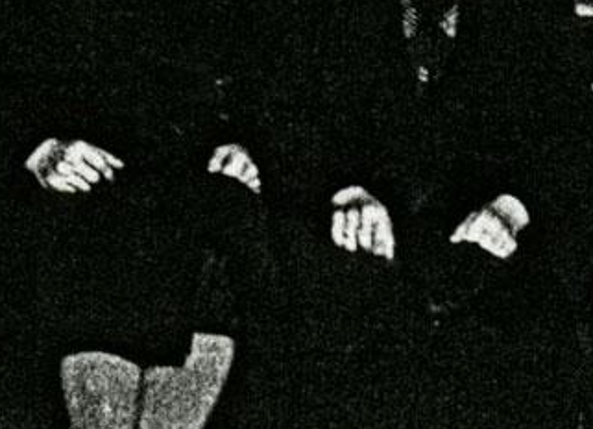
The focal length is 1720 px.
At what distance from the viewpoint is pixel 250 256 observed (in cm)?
359

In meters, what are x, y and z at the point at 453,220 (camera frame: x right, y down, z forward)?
(0.34, 0.01, 3.76)

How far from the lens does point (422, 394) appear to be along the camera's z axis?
351cm

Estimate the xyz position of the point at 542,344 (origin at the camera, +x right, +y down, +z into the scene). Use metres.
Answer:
(0.51, 0.27, 3.59)

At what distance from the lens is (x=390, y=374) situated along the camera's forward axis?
353cm

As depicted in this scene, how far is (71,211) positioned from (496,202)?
0.90 m

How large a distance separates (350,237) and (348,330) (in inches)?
7.5

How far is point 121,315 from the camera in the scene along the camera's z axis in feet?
11.5

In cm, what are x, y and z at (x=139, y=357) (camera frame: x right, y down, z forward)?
(-32, 29, 352)

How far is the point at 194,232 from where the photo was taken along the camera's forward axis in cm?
358

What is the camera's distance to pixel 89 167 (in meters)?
3.73

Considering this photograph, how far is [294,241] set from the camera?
3.64m

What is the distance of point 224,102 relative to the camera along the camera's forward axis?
3.95 metres

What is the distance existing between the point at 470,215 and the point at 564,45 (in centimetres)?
46

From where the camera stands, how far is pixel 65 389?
356cm
